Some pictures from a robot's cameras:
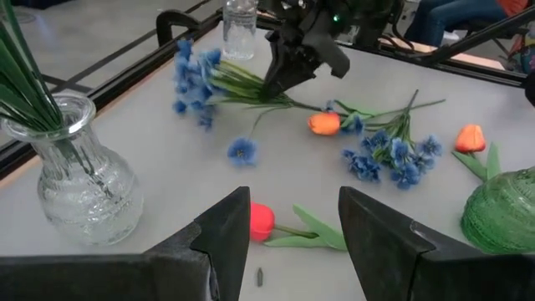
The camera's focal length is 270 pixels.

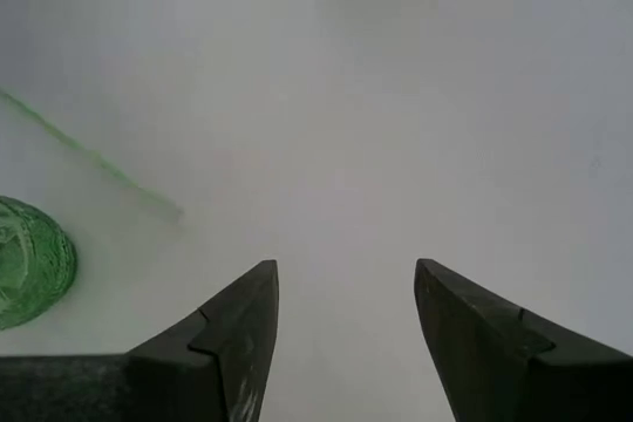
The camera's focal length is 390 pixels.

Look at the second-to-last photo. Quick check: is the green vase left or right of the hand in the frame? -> right
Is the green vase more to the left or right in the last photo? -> left
